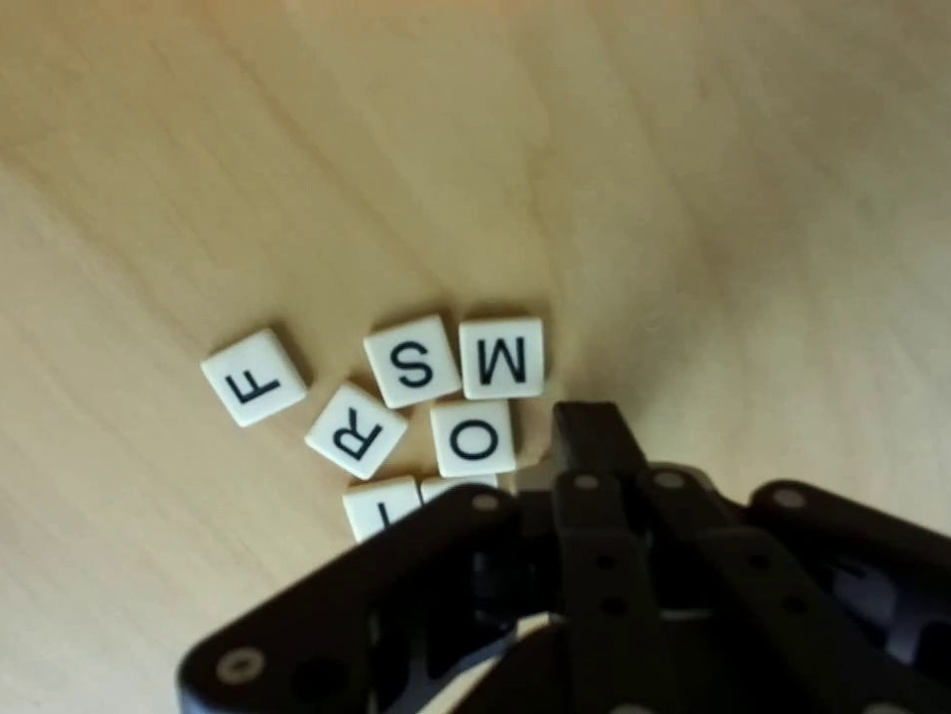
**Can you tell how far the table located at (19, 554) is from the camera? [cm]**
Roughly 19.2 centimeters

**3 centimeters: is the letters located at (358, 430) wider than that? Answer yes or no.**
No

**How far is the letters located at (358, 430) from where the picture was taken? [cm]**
Roughly 17.1 centimeters

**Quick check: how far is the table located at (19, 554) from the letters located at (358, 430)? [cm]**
Roughly 10.1 centimeters

